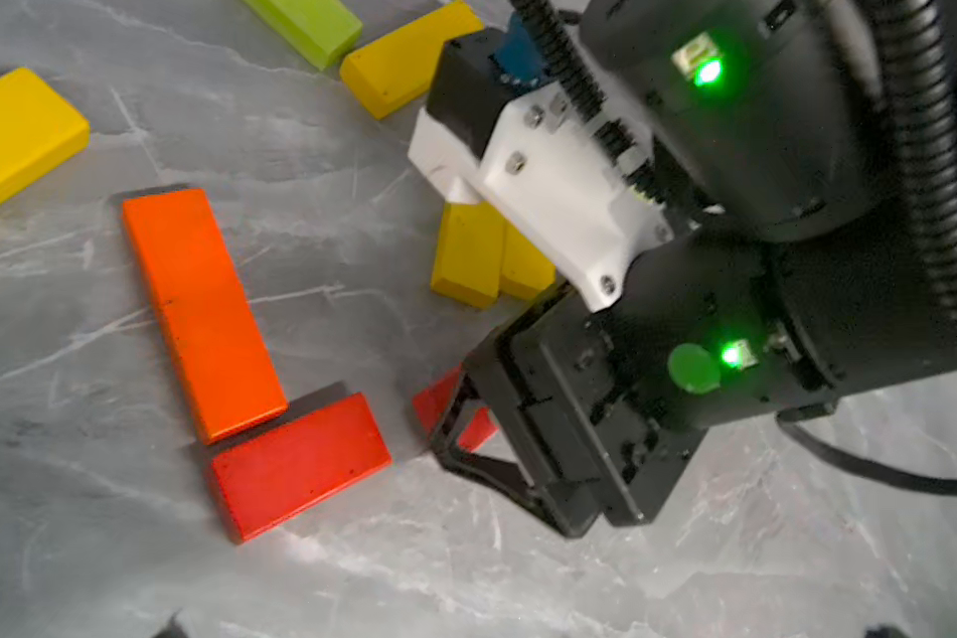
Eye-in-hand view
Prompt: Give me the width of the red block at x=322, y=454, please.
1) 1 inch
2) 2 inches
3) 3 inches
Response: 1)

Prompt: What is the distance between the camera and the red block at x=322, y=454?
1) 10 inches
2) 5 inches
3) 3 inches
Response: 1)

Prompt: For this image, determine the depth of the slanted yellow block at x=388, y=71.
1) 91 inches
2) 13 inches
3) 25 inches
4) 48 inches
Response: 2)

